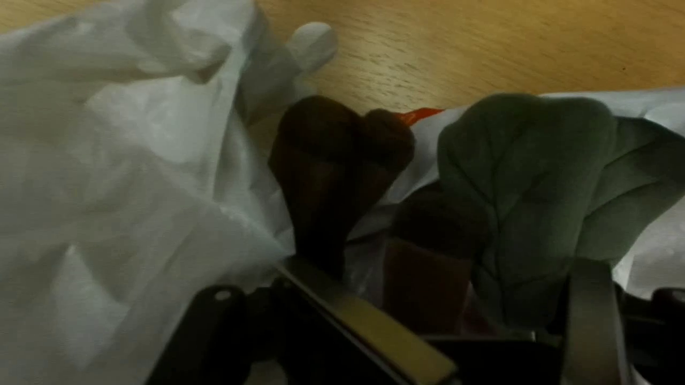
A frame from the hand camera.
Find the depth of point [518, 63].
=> Approximately 20.2 centimeters.
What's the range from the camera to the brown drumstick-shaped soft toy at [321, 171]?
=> Approximately 13.1 centimeters.
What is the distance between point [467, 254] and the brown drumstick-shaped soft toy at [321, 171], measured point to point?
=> Approximately 5.4 centimeters.
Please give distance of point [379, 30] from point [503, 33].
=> Approximately 6.4 centimeters.
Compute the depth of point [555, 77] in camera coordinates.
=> Approximately 20.3 centimeters.
